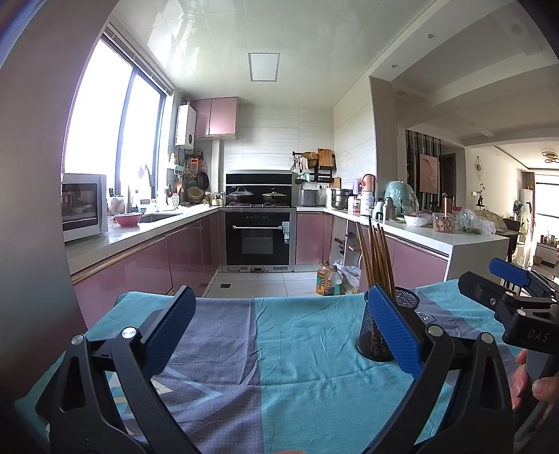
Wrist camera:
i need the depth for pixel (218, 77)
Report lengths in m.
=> 1.86 meters.
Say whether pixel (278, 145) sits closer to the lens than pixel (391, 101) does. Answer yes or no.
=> No.
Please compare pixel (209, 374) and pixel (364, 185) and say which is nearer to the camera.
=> Pixel (209, 374).
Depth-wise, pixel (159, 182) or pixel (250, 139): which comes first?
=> Pixel (159, 182).
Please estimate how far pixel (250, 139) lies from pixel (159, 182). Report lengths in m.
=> 1.38 meters.
